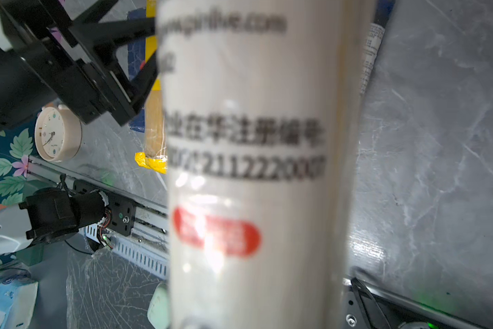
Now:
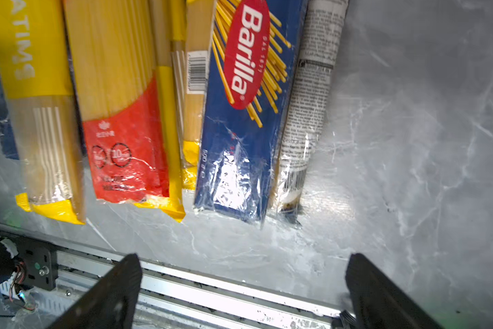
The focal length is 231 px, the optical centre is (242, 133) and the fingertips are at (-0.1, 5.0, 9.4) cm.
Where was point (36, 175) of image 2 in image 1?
[156, 139]
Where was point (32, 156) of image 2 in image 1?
[156, 127]
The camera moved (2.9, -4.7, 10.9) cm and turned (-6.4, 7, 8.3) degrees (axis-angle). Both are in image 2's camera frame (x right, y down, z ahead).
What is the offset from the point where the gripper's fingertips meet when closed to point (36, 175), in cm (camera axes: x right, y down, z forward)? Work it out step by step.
Same point in image 1: (156, 139)
Lens distortion: small
With the camera's turn undone = (156, 139) rotated by (6.4, -7, -8.3) degrees = (122, 128)
Parallax in x = 122 - 36 = 86 px
Pixels from centre = 122 - 242 = -120 px
Depth = (focal length * move right - pixels from centre * move ahead) / parallax = (231 * 2.9 - (-120) * 10.9) / 86 = (669.9 - (-1308)) / 86 = 1977.9 / 86 = 23.0 cm
Right of the camera ≈ -20.6 cm
Down from the camera ≈ 3.9 cm
Offset = (right, down, depth) - fingertips = (-20.6, 3.9, 23.0) - (-0.1, 5.0, 9.4) = (-20.5, -1.1, 13.6) cm
Is that point where the fingertips would close? no
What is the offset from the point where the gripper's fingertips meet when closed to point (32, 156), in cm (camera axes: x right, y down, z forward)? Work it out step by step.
Same point in image 1: (156, 127)
Lens distortion: small
With the camera's turn undone = (156, 127) rotated by (6.4, -7, -8.3) degrees = (120, 115)
Parallax in x = 120 - 32 = 88 px
Pixels from centre = 120 - 242 = -122 px
Depth = (focal length * move right - pixels from centre * move ahead) / parallax = (231 * 2.9 - (-122) * 10.9) / 88 = (669.9 - (-1329.8)) / 88 = 1999.7 / 88 = 22.7 cm
Right of the camera ≈ -20.8 cm
Down from the camera ≈ 2.2 cm
Offset = (right, down, depth) - fingertips = (-20.8, 2.2, 22.7) - (-0.1, 5.0, 9.4) = (-20.7, -2.8, 13.3) cm
Is that point where the fingertips would close? no
